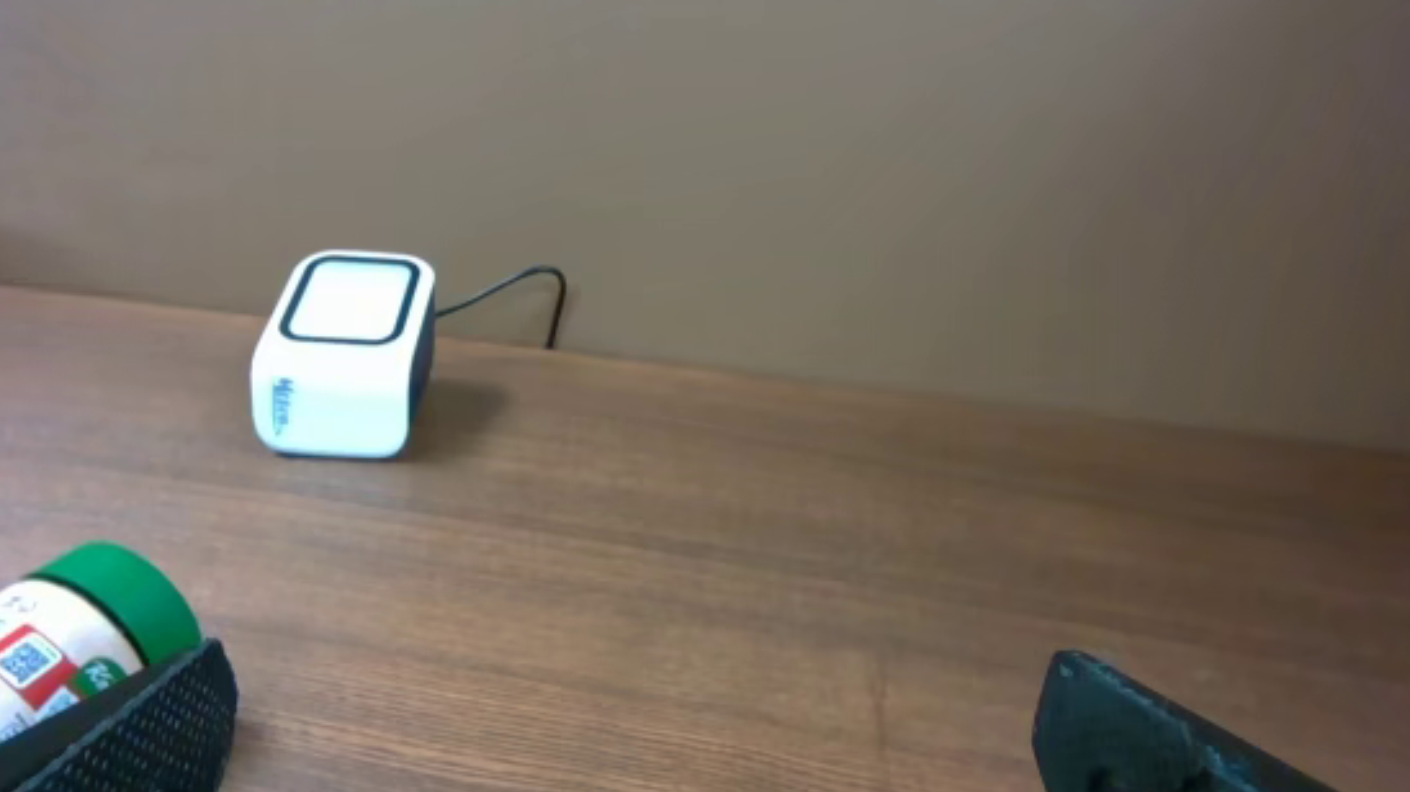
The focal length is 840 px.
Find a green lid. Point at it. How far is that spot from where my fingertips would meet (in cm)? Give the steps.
Where the fingertips would meet: at (633, 689), depth ≈ 9.5 cm
Green lid: at (104, 569), depth ≈ 28.7 cm
Ahead = object depth - fingertip depth = 28.7 - 9.5 = 19.2 cm
Right of the fingertips ≈ -18.4 cm
Down from the fingertips ≈ 3.0 cm
Total distance = √(ahead² + right² + down²) = √(19.2² + (-18.4)² + 3.0²) = 26.8 cm
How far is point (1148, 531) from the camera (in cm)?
48.1
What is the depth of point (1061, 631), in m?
0.395
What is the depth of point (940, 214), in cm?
56.7
